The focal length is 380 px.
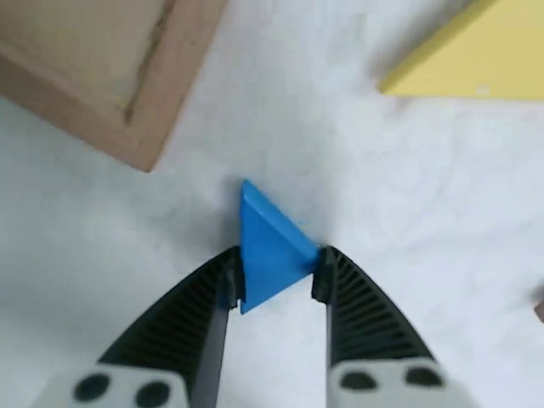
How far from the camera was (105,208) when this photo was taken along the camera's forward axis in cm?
11.8

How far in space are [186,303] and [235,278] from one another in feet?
0.06

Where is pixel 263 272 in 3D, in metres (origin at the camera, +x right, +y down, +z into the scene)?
(-0.005, 0.021, 0.119)

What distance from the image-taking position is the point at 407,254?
0.12 metres

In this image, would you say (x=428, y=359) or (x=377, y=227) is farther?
(x=377, y=227)

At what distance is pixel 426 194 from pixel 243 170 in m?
0.05

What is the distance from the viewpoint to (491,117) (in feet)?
0.33

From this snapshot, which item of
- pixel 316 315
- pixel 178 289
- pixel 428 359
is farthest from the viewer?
pixel 316 315

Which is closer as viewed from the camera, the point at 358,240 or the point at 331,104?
the point at 331,104

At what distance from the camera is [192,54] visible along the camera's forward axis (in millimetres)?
90

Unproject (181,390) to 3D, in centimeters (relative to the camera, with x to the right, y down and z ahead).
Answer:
(-1.9, 3.5, 7.3)

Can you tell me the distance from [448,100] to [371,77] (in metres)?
0.02

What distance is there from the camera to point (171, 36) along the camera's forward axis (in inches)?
3.32

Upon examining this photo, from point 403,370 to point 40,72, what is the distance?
0.10m

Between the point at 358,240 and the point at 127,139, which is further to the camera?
the point at 358,240

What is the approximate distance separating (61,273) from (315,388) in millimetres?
107

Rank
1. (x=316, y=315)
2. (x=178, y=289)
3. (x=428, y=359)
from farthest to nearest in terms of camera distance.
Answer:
(x=316, y=315) → (x=178, y=289) → (x=428, y=359)

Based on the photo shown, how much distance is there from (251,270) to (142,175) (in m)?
0.04

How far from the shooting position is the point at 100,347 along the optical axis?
0.491 feet

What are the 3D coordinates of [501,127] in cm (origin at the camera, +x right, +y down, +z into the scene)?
(5.8, -2.0, 10.1)

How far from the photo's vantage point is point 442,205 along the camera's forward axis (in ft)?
0.37

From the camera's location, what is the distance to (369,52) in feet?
0.30

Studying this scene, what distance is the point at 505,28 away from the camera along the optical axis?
0.08m
